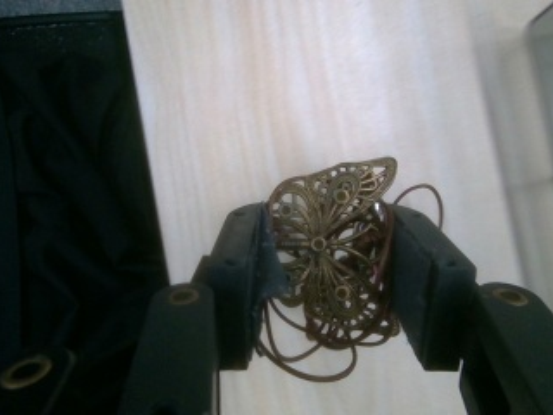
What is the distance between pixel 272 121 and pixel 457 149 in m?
0.075

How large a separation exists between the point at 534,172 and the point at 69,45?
0.315 meters

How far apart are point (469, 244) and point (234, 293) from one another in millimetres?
113

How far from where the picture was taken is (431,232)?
0.085 metres

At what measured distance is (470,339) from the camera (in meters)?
0.068

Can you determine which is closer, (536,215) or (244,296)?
(244,296)

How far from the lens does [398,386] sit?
0.146 meters

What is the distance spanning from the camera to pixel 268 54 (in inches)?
5.87

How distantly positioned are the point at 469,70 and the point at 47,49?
0.291 m

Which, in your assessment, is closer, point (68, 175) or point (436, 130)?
point (436, 130)

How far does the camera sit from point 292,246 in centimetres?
11.4

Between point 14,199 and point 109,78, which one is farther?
point 109,78

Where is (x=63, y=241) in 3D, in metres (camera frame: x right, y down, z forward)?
(-0.129, 0.020, 0.229)

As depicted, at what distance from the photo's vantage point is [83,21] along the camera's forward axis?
0.310m

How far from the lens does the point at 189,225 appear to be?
0.147m

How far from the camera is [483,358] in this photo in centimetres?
6.4

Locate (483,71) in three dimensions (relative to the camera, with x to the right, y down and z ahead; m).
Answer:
(0.084, -0.055, 0.150)

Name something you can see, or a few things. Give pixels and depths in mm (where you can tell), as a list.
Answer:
- table (268,104): 148 mm
- brass filigree butterfly pendant (334,248): 107 mm
- thin brown cord (311,367)
